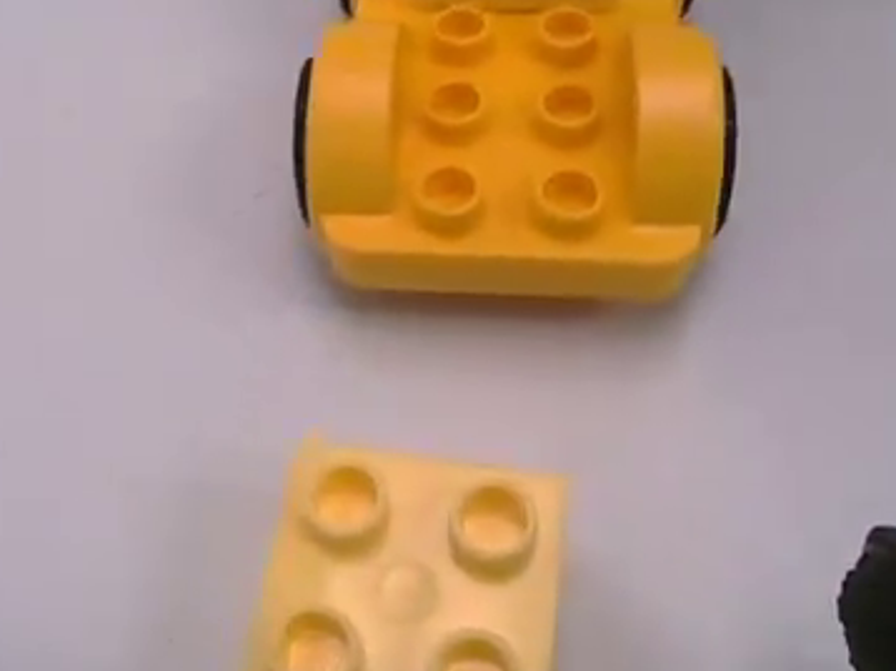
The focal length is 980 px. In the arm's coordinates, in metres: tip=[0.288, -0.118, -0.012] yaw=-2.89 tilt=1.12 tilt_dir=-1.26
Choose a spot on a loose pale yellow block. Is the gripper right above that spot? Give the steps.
Loose pale yellow block: pixel (401, 644)
Where the gripper would land: (404, 616)
Gap right in the image: about 0.000 m
Gap up in the image: about -0.003 m
Image right, in the arm's axes = (cos(yaw), sin(yaw)) = (cos(-2.89), sin(-2.89)) = (-0.969, -0.249)
Image up, in the arm's axes = (-sin(yaw), cos(yaw)) = (0.249, -0.969)
Move = gap right * image right + gap up * image up = 0.000 * (-0.969, -0.249) + (-0.003) * (0.249, -0.969) = (-0.001, 0.003) m
Target = tip + move = (0.288, -0.118) + (-0.001, 0.003) = (0.287, -0.115) m
Distance to move = sqrt((-0.001)^2 + 0.003^2) = 0.003 m
Lined up (within 0.02 m)? 0.003 < 0.02, so yes
